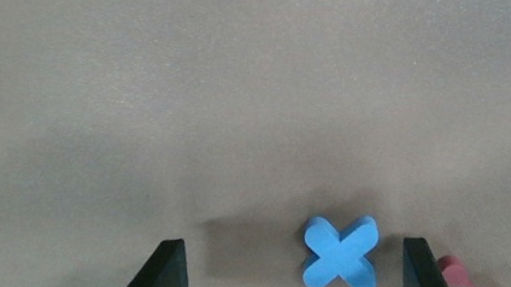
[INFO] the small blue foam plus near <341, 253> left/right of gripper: right
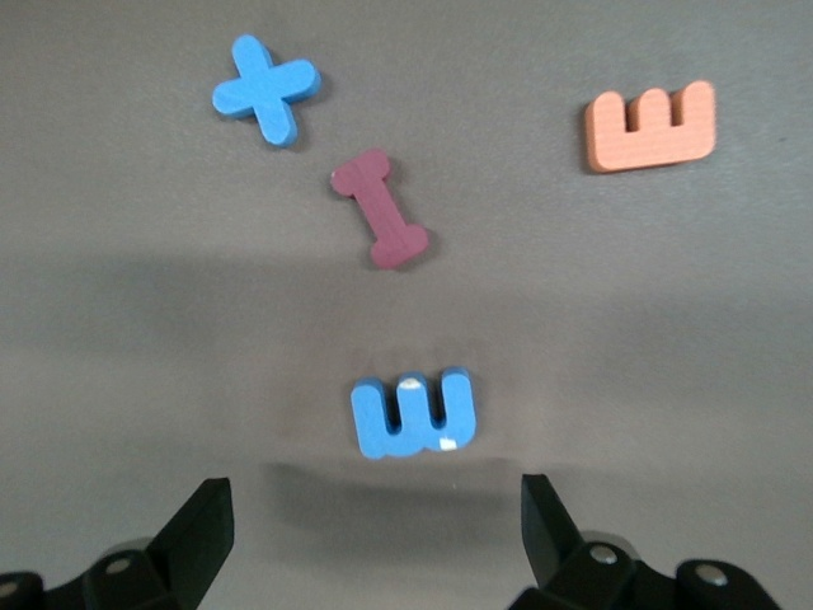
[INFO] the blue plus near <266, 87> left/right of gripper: left
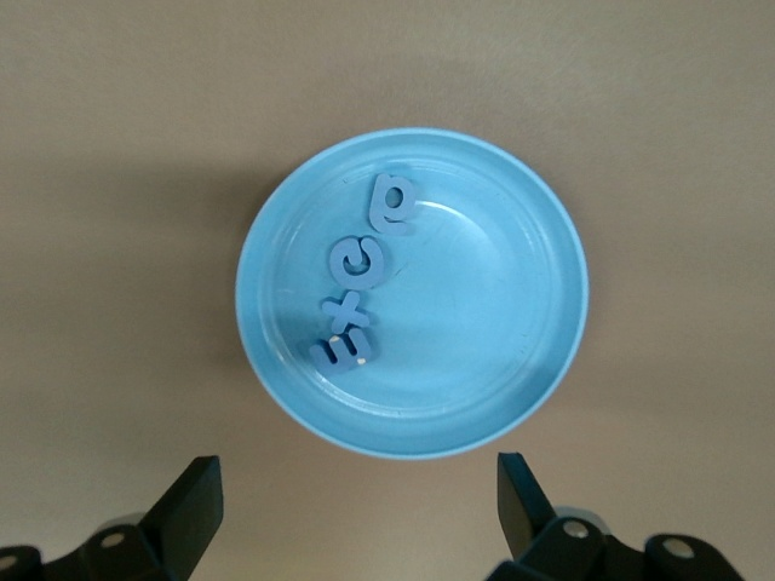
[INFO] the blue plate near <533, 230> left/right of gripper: right
